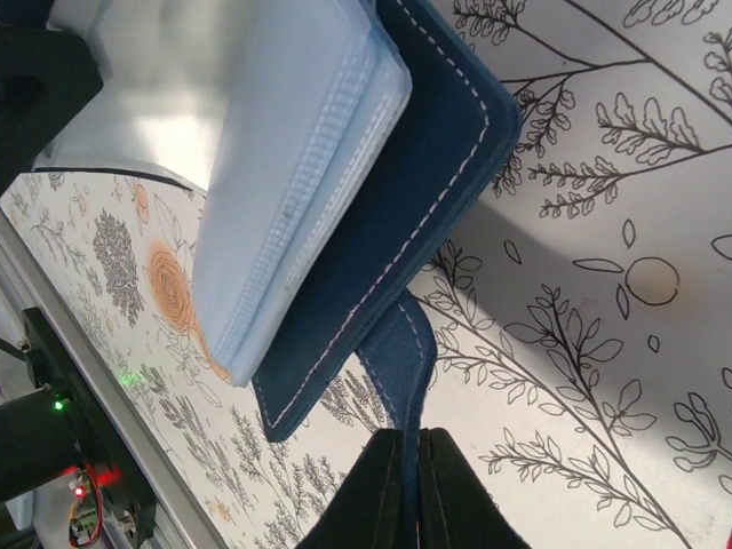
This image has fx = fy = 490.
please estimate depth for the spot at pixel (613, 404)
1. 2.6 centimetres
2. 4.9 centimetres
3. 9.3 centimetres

3. 9.3 centimetres

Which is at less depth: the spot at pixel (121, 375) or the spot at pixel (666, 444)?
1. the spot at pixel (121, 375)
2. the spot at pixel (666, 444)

2. the spot at pixel (666, 444)

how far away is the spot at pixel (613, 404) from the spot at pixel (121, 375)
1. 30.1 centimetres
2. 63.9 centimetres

1. 30.1 centimetres

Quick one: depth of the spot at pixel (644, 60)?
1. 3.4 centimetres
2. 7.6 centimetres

2. 7.6 centimetres

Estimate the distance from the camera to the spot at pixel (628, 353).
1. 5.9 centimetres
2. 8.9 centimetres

2. 8.9 centimetres

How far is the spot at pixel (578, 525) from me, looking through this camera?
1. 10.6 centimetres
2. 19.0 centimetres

1. 10.6 centimetres

